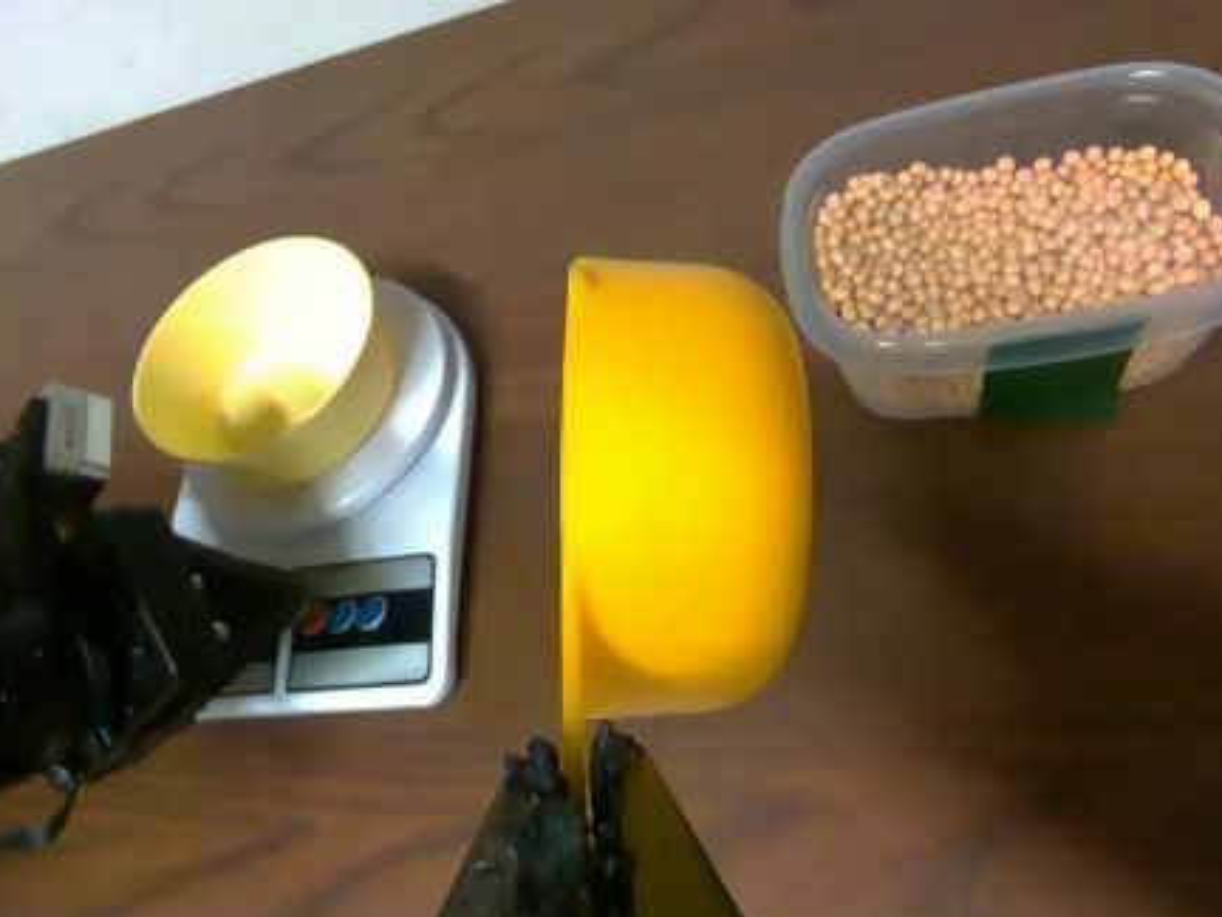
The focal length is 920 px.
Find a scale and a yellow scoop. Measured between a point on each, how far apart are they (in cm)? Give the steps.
Scale: pixel (357, 527), depth ≈ 40.6 cm
Yellow scoop: pixel (685, 383), depth ≈ 9.9 cm
Gap in the image plane ≈ 10.3 cm
Depth gap = 40.6 - 9.9 = 30.7 cm
Distance = √(gap in the image plane² + depth gap²) = √(10.3² + 30.7²) = 32.4 cm
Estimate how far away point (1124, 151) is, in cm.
34.5
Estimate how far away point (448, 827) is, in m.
0.351
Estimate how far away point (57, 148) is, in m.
0.723
